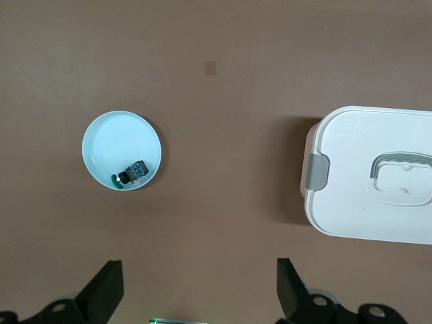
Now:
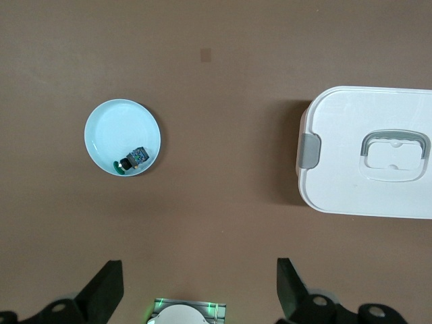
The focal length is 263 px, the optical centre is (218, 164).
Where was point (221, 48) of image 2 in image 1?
[226, 62]
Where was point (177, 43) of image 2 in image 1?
[181, 55]
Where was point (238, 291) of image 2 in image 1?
[237, 312]
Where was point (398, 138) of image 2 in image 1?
[409, 161]
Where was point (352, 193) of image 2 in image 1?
[360, 216]
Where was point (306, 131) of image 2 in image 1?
[314, 152]
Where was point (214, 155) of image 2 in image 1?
[217, 171]
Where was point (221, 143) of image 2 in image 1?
[223, 158]
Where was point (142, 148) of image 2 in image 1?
[142, 161]
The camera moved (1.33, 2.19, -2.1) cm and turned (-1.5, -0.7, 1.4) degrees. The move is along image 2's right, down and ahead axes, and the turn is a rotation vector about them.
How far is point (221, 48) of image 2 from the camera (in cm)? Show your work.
Match in image 1: (226, 62)
Lens distortion: small
Corrected for the turn = (226, 62) rotated by (1.5, 0.7, -1.4) degrees = (227, 54)
Parallax in x = 227 - 221 = 6 px, too small to triangulate
Depth ≈ 59.5 cm
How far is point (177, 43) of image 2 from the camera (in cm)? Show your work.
Match in image 1: (181, 55)
Lens distortion: small
Corrected for the turn = (181, 55) rotated by (1.5, 0.7, -1.4) degrees = (181, 48)
Parallax in y = 48 - 43 = 5 px, too small to triangulate
Depth ≈ 59.6 cm
